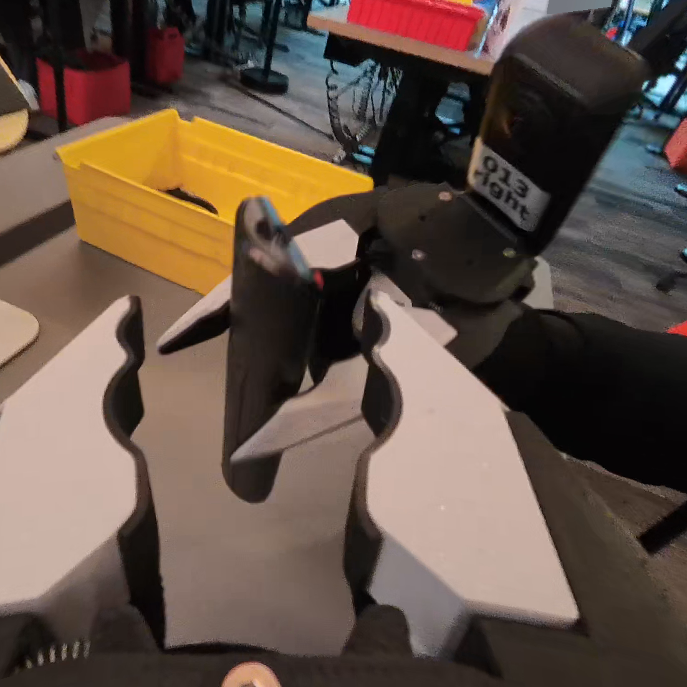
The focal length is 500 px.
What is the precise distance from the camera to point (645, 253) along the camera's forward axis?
9.978 feet

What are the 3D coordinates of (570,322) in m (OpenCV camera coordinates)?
(0.140, -0.014, 0.361)

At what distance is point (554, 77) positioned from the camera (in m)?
0.174

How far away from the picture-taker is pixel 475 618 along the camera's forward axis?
64mm

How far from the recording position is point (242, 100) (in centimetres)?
340.3

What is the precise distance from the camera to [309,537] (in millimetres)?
351

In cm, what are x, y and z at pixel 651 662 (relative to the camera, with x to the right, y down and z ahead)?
(3.2, 3.5, 6.2)

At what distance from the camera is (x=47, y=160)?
25.62 inches

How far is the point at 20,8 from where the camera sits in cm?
205.4

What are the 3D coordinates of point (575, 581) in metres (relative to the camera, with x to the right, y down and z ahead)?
(0.028, 0.030, 0.070)

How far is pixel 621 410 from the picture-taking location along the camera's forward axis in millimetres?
365

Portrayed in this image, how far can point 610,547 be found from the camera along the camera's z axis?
0.075 m
